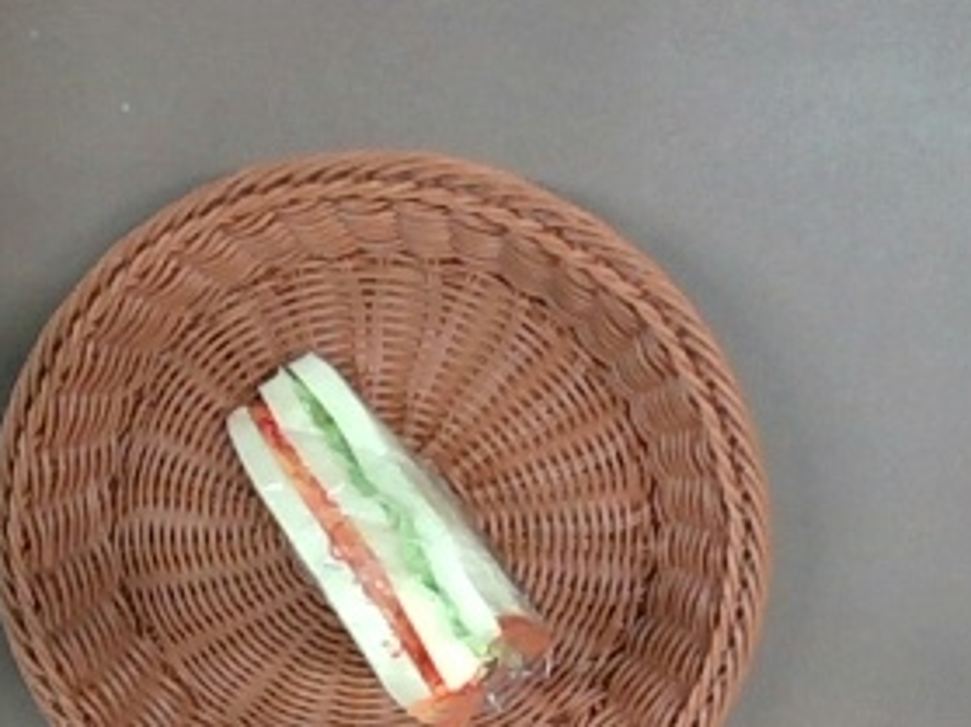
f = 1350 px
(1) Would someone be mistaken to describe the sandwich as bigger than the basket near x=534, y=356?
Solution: Yes
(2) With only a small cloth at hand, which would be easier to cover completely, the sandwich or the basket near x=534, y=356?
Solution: The sandwich
